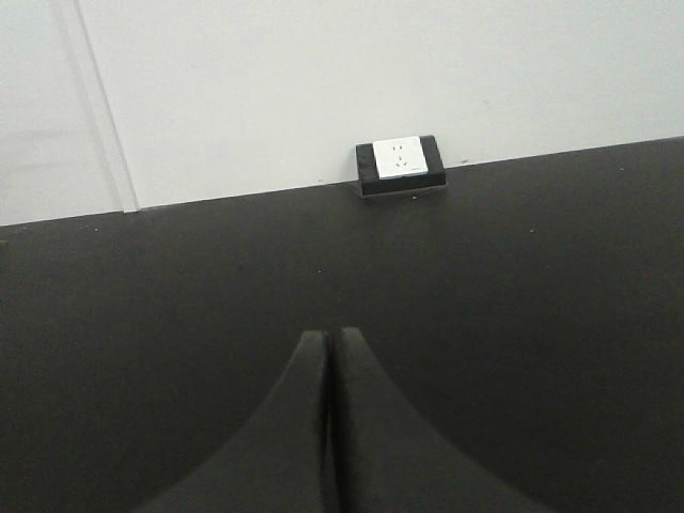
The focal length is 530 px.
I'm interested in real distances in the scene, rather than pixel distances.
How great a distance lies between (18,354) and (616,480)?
0.587 m

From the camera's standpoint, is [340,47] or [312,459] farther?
[340,47]

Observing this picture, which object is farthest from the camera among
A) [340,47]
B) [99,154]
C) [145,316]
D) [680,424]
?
[99,154]

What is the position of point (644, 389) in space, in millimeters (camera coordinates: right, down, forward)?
(253, 125, 428)

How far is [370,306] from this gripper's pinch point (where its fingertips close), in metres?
0.479

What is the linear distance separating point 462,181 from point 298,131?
0.979ft

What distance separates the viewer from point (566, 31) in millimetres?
882

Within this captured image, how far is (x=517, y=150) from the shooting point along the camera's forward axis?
966 mm

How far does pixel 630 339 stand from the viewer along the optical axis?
19.16 inches

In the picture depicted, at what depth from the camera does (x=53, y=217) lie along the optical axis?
3.244 feet

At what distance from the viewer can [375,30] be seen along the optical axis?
876mm

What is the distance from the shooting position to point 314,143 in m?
0.952

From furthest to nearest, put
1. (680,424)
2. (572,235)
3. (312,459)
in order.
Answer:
(572,235), (680,424), (312,459)

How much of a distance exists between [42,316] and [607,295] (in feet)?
2.158

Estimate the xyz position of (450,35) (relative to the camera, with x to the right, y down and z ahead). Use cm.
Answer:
(20.0, -32.8, 88.1)

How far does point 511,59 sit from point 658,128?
0.308 m

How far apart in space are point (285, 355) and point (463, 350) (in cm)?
17.4

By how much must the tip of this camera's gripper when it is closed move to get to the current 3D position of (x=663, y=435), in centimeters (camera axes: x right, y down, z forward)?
(24.1, 11.6, 26.5)

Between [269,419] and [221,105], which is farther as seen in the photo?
[221,105]

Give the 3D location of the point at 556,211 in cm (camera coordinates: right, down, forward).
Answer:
(32.0, -3.2, 75.2)

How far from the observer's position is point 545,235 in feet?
2.267

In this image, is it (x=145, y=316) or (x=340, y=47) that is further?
(x=340, y=47)

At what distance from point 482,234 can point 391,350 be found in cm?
27.2

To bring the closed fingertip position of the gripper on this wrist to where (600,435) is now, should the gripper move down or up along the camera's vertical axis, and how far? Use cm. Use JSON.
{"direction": "down", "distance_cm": 11.9}

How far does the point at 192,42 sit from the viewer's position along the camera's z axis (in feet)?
2.868

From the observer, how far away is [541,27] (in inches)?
34.59

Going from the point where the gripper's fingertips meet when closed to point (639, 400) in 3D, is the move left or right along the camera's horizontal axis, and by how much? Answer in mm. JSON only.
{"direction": "right", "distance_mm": 243}
